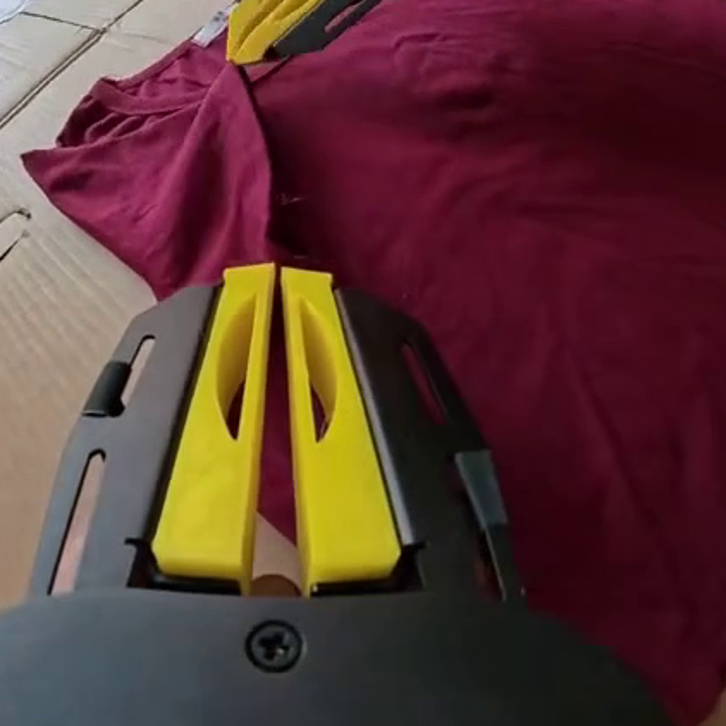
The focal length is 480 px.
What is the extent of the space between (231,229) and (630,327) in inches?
12.15

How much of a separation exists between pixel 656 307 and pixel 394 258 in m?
0.192

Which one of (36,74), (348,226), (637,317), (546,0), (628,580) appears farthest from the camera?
(36,74)

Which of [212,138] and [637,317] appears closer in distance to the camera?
[637,317]

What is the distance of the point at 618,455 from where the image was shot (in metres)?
0.286

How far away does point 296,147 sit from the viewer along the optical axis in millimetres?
400

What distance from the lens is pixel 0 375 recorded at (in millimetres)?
368

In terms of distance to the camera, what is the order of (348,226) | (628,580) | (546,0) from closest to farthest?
(628,580), (348,226), (546,0)

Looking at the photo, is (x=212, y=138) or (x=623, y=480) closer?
(x=623, y=480)

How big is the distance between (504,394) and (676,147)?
268mm

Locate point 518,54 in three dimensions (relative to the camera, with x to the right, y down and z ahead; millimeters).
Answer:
(166, -288, 404)

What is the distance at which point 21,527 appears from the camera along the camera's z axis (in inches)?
12.53

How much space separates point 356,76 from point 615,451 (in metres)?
0.390

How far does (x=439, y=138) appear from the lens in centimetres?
38.2

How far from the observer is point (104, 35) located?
1.830 ft

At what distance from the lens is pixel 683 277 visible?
12.42 inches

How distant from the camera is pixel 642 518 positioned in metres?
0.272

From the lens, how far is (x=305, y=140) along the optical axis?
15.83 inches

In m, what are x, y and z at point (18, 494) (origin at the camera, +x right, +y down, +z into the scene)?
(-0.274, 0.122, 0.329)

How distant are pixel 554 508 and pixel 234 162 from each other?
0.364m

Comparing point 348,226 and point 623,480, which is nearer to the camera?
point 623,480

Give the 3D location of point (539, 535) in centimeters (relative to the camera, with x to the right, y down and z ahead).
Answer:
(10.6, 10.3, 27.8)

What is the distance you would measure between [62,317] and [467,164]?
38.0 cm
